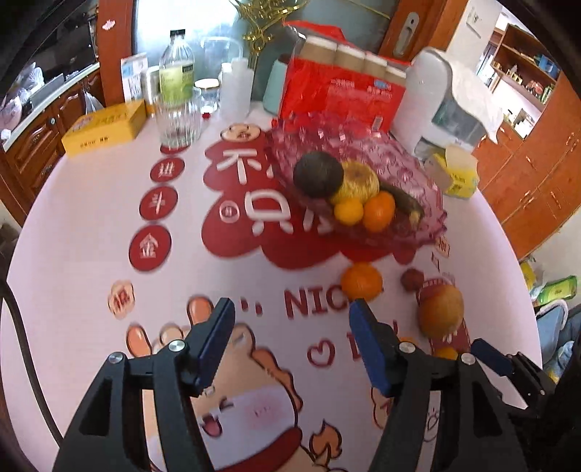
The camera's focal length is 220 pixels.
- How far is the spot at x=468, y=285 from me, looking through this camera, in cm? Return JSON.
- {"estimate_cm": 29.3}
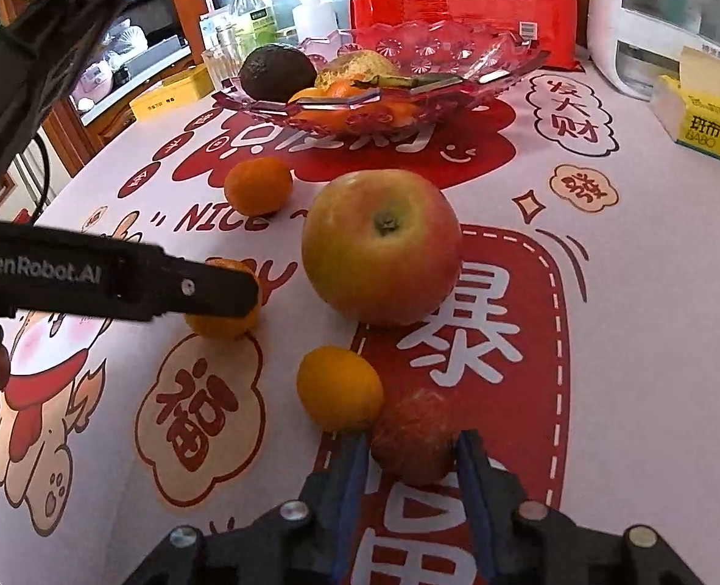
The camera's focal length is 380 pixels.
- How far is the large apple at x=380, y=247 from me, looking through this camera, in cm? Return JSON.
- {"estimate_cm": 13.5}
